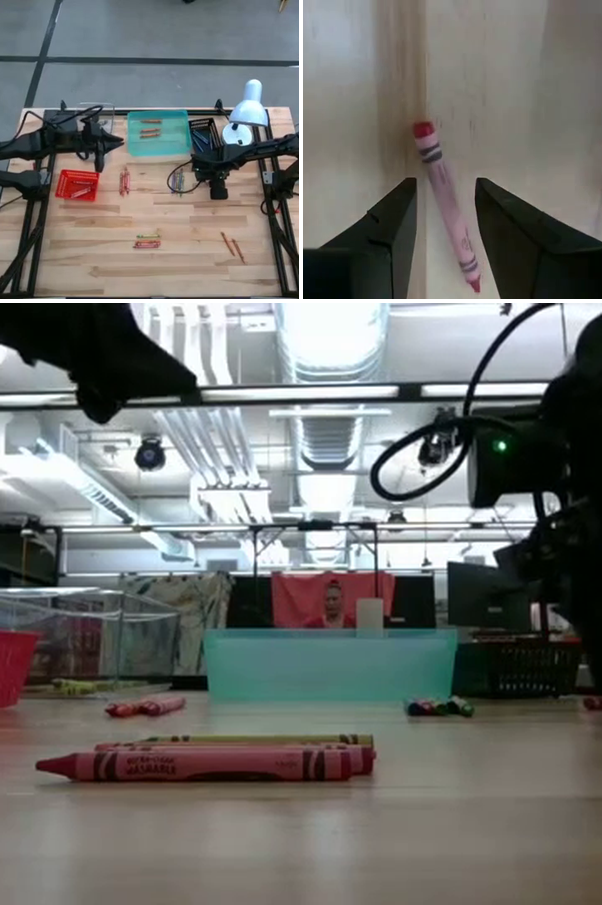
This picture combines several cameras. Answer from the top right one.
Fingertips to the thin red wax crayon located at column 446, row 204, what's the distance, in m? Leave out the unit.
0.015
